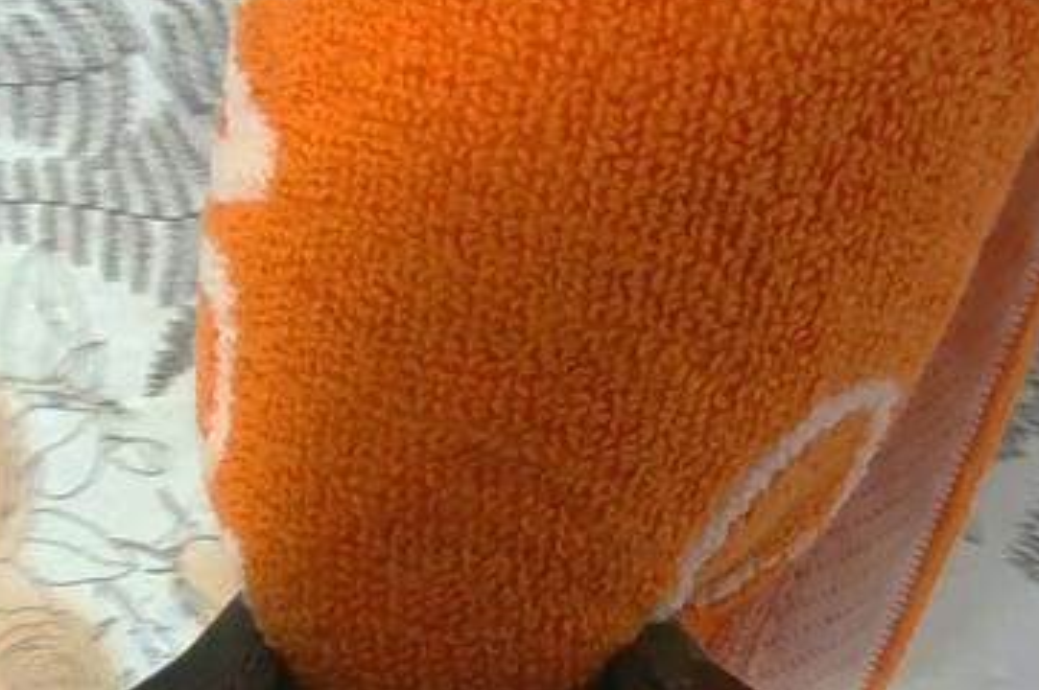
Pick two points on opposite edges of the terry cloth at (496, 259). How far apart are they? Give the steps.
True size ≈ 6.7 cm
Edges: (219, 130), (887, 441)
Size in pixels = √((887 - 219)² + (441 - 130)²) = 737 px
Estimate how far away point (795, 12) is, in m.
0.092
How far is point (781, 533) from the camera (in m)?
0.121
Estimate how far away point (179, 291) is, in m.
0.189
